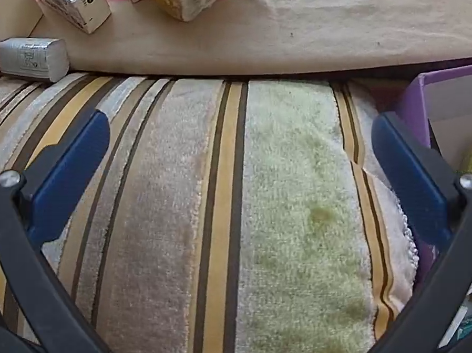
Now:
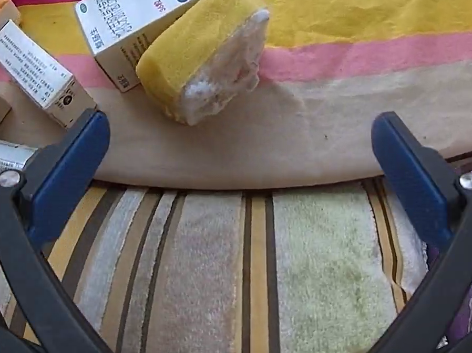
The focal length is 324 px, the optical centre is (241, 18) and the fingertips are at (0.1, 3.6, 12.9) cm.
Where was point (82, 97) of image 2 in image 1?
[102, 1]
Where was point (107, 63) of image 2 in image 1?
out of view
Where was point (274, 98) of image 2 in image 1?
[251, 5]
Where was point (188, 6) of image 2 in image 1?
out of view
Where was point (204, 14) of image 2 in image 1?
out of view
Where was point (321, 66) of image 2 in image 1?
out of view
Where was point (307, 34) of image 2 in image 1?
out of view
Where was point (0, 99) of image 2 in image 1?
[36, 5]
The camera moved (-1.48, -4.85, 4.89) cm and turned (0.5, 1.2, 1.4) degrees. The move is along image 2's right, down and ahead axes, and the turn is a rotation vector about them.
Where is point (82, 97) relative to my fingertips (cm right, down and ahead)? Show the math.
Same point in image 1: (102, 1)
Lens distortion: too large to triangulate
Depth by eye ≈ 14.9 cm
Right of the camera ≈ -8.2 cm
Down from the camera ≈ 4.1 cm
From the fingertips = (right, down, depth) - fingertips = (-8.2, 4.1, 14.9) - (0.1, 3.6, 12.9) = (-8.3, 0.5, 2.0) cm
Between the fingers? no
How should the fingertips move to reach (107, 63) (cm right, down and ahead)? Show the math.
Same point in image 1: out of view, so can't triangulate
Depth by eye ≈ 14.7 cm
Right of the camera ≈ -6.5 cm
Down from the camera ≈ 2.2 cm
From the fingertips = (right, down, depth) - fingertips = (-6.5, 2.2, 14.7) - (0.1, 3.6, 12.9) = (-6.6, -1.4, 1.8) cm
Between the fingers? no
